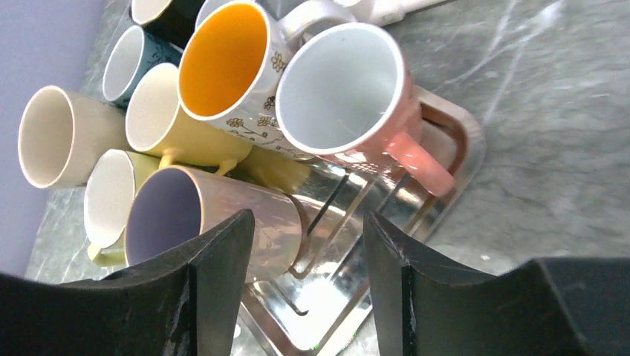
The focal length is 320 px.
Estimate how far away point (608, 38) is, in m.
0.211
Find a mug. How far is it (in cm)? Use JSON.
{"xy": [49, 142], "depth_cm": 31.8}
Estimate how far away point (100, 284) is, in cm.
6.2
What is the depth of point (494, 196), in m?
0.226
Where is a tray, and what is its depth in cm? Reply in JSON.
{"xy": [304, 311], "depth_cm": 28.0}
